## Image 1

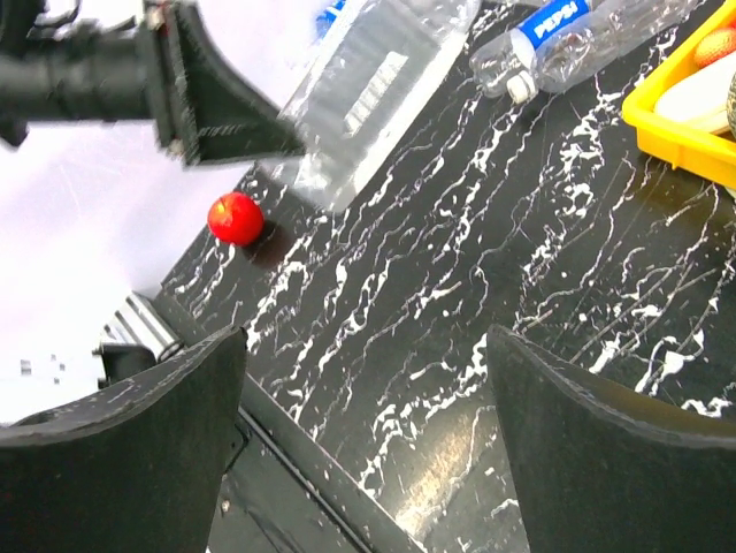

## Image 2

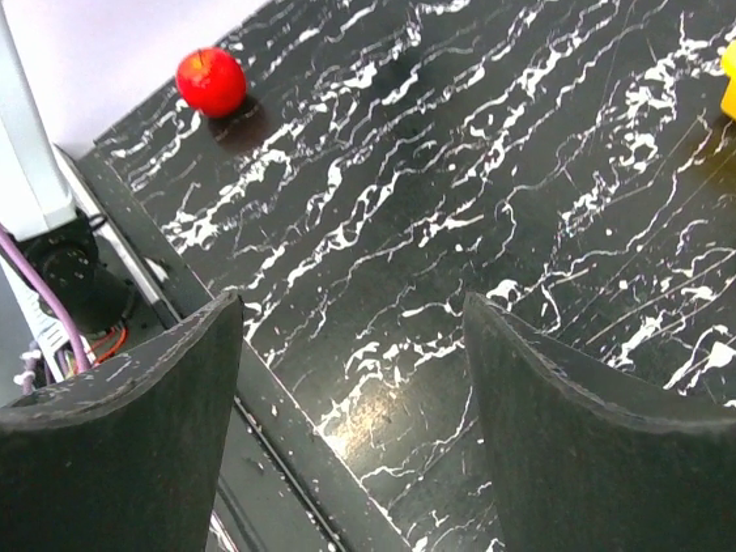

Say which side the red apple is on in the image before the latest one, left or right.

Left.

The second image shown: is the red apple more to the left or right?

Left.

